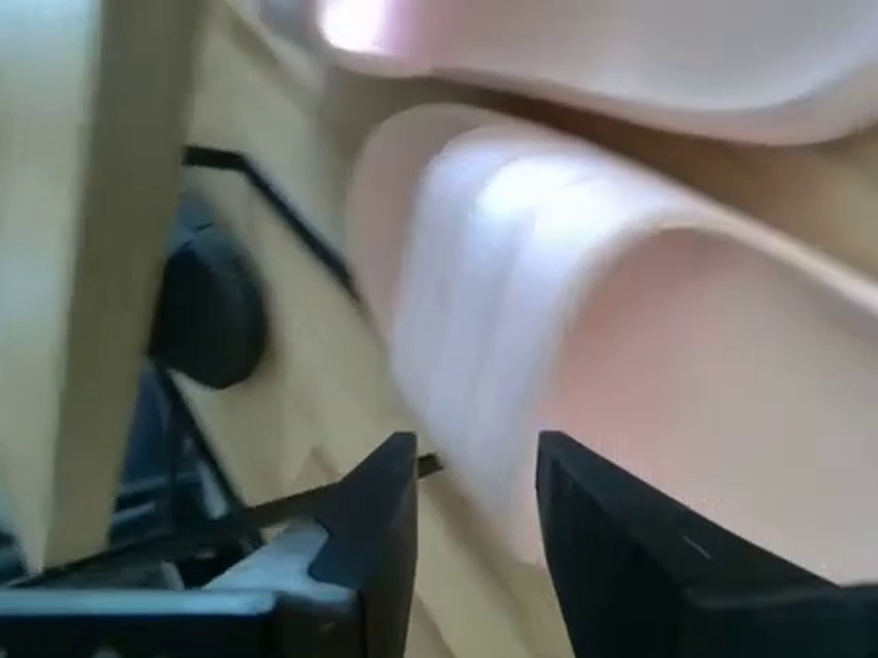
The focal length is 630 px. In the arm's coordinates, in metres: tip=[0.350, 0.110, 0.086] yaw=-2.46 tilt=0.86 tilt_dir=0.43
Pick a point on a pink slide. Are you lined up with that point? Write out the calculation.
Pink slide: at (764, 70)
Spot straight below the gripper: (701, 386)
Gap right in the image ≈ 0.007 m
Gap up in the image ≈ 0.078 m
Image right, in the arm's axes = (cos(yaw), sin(yaw)) = (cos(-2.46), sin(-2.46)) = (-0.777, -0.630)
Image up, in the arm's axes = (-sin(yaw), cos(yaw)) = (0.630, -0.777)
Move = gap right * image right + gap up * image up = 0.007 * (-0.777, -0.630) + 0.078 * (0.630, -0.777) = (0.044, -0.065) m
Target = tip + move = (0.350, 0.110) + (0.044, -0.065) = (0.394, 0.045) m
Distance to move = sqrt(0.044^2 + (-0.065)^2) = 0.078 m
Lined up (within 0.02 m)? 0.078 >= 0.02, so no
